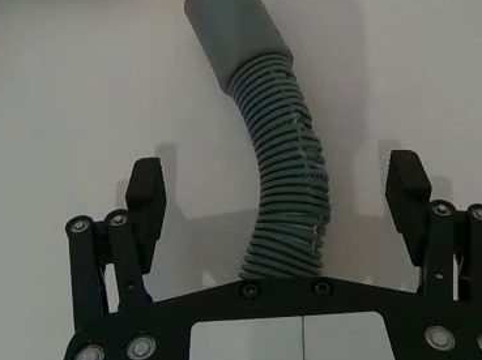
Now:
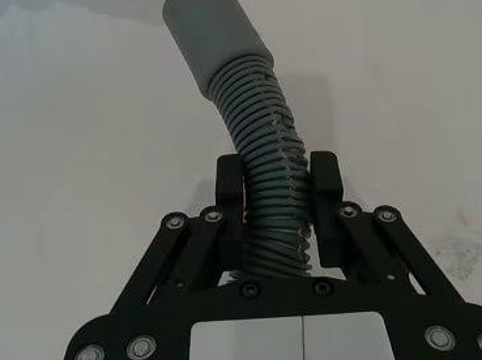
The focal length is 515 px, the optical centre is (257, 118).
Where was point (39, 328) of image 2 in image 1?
[57, 266]
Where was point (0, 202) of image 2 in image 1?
[8, 128]
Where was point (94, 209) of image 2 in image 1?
[114, 135]
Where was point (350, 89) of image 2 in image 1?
out of view
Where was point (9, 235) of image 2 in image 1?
[20, 164]
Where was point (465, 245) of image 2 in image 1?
out of view
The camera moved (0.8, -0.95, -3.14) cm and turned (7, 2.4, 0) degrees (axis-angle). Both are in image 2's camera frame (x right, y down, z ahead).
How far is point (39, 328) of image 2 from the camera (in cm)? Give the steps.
Same point in image 1: (57, 266)
Lens distortion: small
Corrected for the turn = (57, 266) rotated by (-7, -2.4, 0) degrees = (22, 340)
Shift in x = 22 - 39 = -17 px
Pixels from centre = 22 - 257 = -235 px
Depth = (focal length × move right - pixels from centre × move ahead) / shift = (515 × 0.8 - (-235) × (-3.14)) / (-17) = (412 - 737.9) / (-17) = -325.9 / (-17) = 19.2 cm
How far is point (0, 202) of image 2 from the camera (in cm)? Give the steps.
Same point in image 1: (8, 128)
Lens distortion: small
Corrected for the turn = (8, 128) rotated by (-7, -2.4, 0) degrees = (-22, 192)
Shift in x = -22 - 0 = -22 px
Pixels from centre = -22 - 257 = -279 px
Depth = (focal length × move right - pixels from centre × move ahead) / shift = (515 × 0.8 - (-279) × (-3.14)) / (-22) = (412 - 876.06) / (-22) = -464.06 / (-22) = 21.1 cm
